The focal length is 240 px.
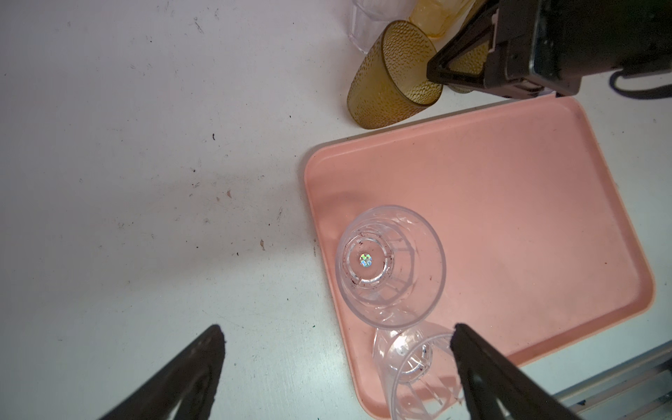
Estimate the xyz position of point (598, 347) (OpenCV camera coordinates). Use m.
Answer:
(0.302, 0.153, 0.271)

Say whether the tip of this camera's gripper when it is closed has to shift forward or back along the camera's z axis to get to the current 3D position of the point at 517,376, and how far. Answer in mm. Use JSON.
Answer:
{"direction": "back", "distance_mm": 28}

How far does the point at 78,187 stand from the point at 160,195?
0.259 ft

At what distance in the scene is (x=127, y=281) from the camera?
9.08 inches

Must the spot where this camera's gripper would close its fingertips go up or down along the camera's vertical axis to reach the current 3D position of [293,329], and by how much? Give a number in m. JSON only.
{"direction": "down", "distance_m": 0.067}

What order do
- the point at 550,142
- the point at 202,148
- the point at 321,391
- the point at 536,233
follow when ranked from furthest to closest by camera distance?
the point at 550,142 > the point at 536,233 > the point at 202,148 > the point at 321,391

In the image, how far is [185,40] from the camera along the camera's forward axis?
0.279 meters

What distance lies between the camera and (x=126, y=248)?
0.773 feet

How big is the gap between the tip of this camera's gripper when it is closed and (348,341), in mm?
168

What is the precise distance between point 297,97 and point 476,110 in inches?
9.02

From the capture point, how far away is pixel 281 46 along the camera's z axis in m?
0.291

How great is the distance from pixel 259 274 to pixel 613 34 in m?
0.298

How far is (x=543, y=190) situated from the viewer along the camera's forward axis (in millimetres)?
294

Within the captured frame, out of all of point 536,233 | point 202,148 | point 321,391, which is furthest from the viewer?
point 536,233

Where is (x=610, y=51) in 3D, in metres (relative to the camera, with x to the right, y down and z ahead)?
(0.148, -0.078, 0.127)

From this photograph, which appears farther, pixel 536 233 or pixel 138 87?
pixel 536 233

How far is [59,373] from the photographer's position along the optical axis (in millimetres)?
213

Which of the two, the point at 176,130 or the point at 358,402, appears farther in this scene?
the point at 176,130

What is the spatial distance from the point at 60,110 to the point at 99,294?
7.40 inches

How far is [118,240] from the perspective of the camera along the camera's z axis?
0.236m

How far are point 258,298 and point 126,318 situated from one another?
0.405 ft

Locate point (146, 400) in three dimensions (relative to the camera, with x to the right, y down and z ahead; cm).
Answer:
(-4.9, 4.7, 6.0)

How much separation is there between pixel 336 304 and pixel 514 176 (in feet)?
0.858

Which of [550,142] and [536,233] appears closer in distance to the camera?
[536,233]

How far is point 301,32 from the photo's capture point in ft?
0.976

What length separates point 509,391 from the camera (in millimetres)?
66

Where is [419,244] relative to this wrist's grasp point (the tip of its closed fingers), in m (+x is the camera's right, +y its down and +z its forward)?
(0.070, -0.020, 0.106)
